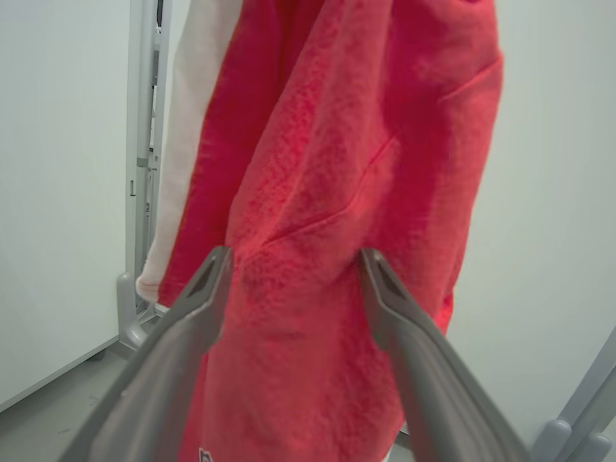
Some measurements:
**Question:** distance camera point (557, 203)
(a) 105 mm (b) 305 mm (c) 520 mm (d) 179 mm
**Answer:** (c)

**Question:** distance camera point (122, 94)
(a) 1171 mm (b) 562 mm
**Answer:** (b)

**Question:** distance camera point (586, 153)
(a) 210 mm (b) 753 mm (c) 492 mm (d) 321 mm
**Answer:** (c)

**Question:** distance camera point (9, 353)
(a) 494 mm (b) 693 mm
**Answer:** (a)

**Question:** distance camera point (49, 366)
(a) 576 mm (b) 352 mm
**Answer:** (a)

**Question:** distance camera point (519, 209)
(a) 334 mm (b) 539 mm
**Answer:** (b)

